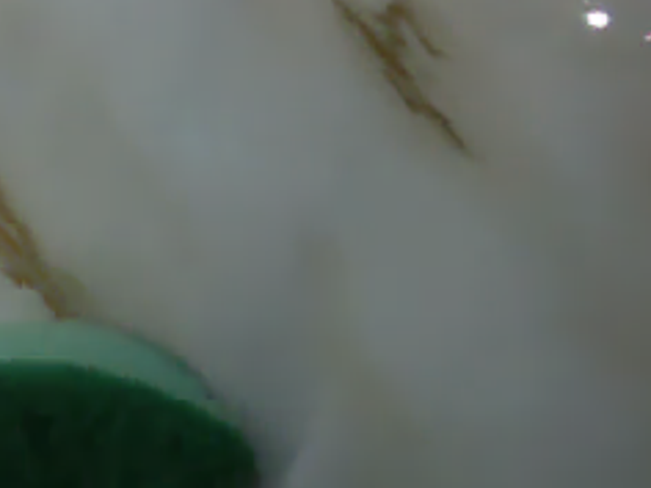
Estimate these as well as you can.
The distance between the camera and the spot at pixel (73, 271) comes out to 27.3 centimeters.
The spot at pixel (635, 232) sits 26.3 centimeters from the camera.
A straight line from the spot at pixel (492, 368) to the spot at pixel (354, 186) would be 4.7 centimeters long.
The distance between the camera and the spot at pixel (553, 370) comes out to 26.4 centimeters.
The distance from the camera to the spot at pixel (307, 199) is 26.9 centimeters.
